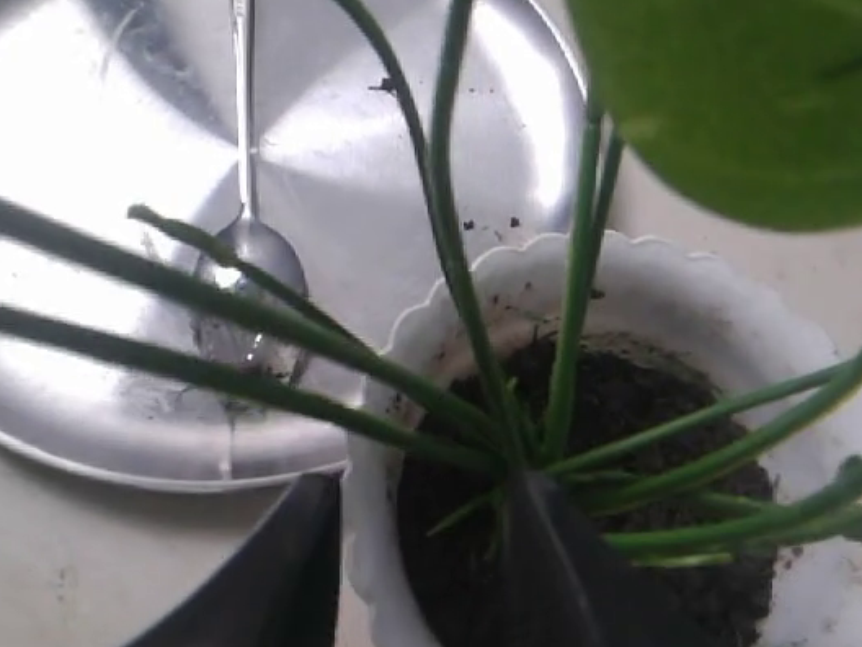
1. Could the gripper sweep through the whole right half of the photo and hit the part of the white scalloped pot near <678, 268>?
yes
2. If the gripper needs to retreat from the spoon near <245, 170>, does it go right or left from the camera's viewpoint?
right
